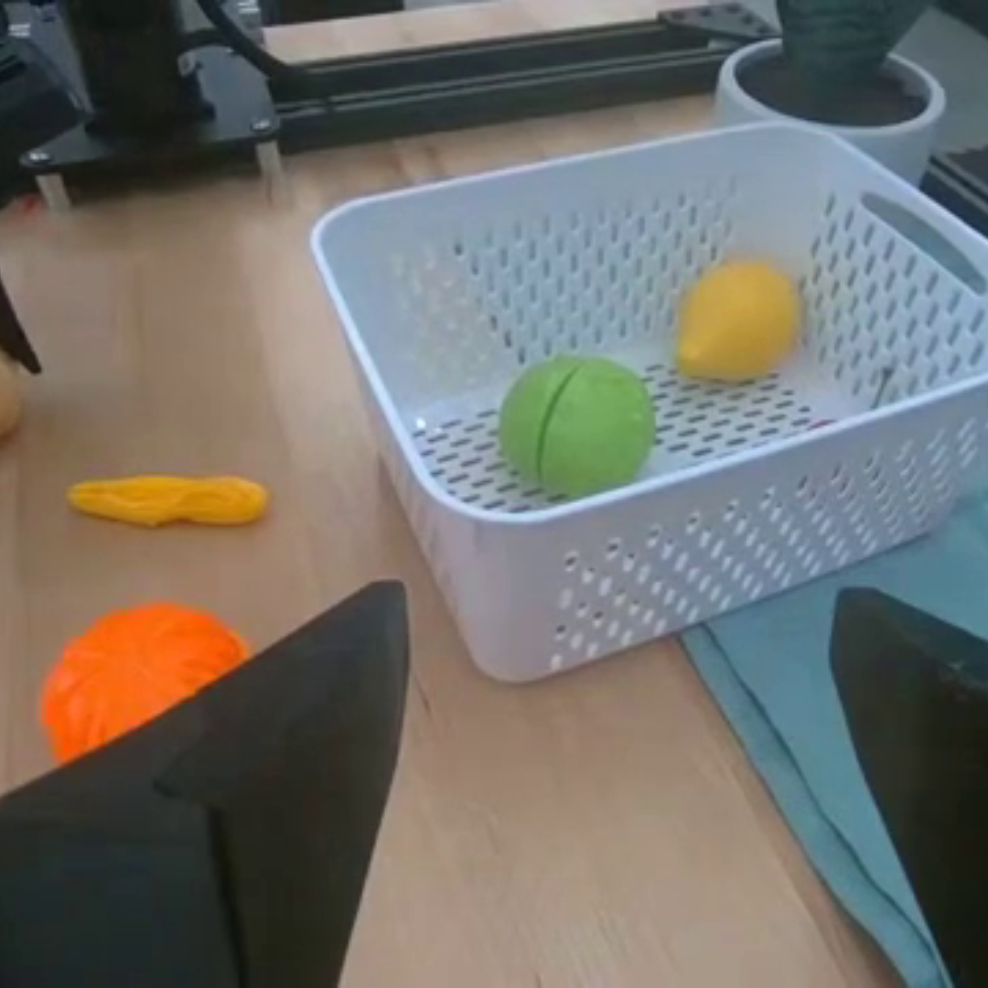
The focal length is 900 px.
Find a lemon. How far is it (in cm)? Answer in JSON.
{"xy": [739, 306], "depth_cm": 33.4}
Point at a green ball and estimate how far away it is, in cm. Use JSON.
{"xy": [580, 413], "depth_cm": 28.8}
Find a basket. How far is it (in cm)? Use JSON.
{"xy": [500, 270], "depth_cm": 32.3}
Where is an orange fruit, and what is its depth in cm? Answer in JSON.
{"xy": [152, 654], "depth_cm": 22.9}
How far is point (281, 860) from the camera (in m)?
0.067
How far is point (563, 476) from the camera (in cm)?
29.5
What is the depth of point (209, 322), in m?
0.385
